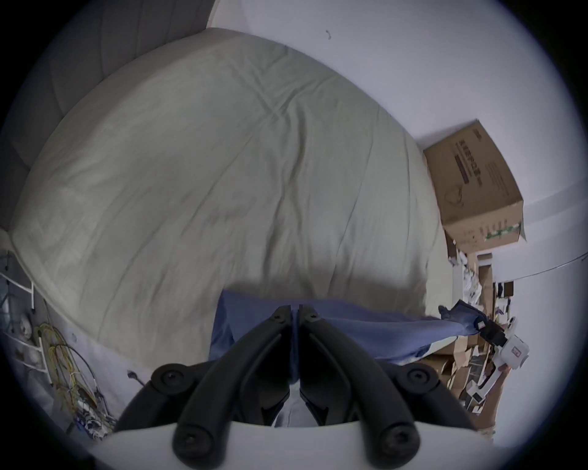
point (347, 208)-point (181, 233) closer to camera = point (181, 233)
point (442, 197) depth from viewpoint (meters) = 0.713
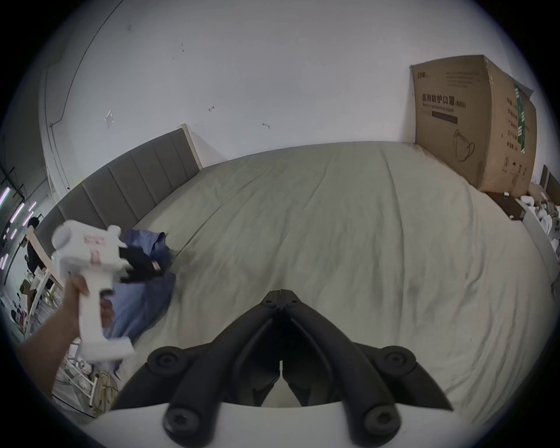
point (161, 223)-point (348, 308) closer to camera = point (348, 308)
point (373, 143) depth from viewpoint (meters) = 0.745
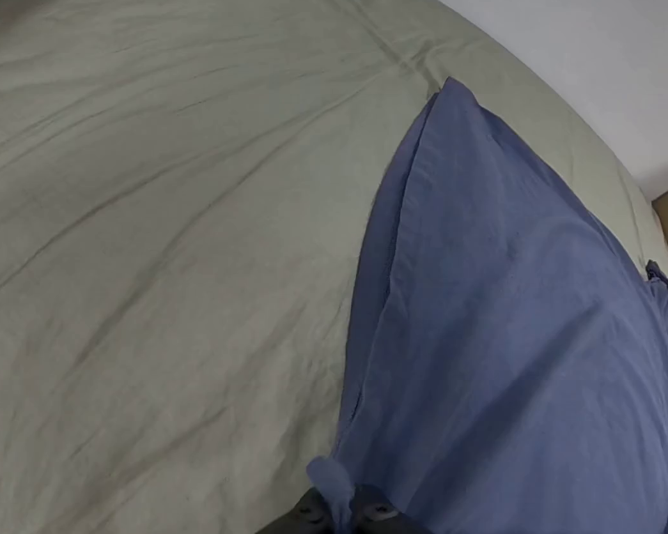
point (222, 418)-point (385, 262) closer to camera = point (222, 418)
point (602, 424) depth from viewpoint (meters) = 0.225
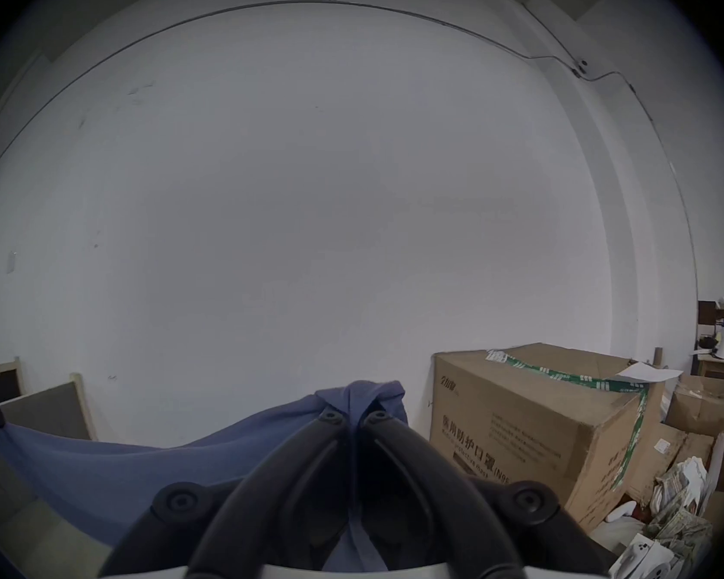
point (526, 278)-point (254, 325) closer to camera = point (254, 325)
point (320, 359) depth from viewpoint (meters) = 0.747
